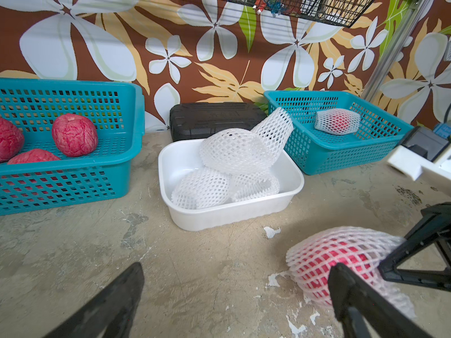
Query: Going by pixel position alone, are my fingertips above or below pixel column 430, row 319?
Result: In the 2D image, the fingertips are above pixel column 430, row 319.
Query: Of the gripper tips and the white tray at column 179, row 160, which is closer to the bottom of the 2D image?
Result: The gripper tips are closer to the bottom edge than the white tray at column 179, row 160.
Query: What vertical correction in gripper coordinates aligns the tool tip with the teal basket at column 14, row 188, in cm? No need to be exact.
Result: It's 4cm down.
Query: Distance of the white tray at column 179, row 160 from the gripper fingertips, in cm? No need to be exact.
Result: Looks like 30cm.
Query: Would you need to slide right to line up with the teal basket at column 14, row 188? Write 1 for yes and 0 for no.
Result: 0
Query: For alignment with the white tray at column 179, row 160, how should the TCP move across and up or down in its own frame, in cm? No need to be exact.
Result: The gripper should go 11cm left and 7cm down.
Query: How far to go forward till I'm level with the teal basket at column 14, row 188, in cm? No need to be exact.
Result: 14cm or so.
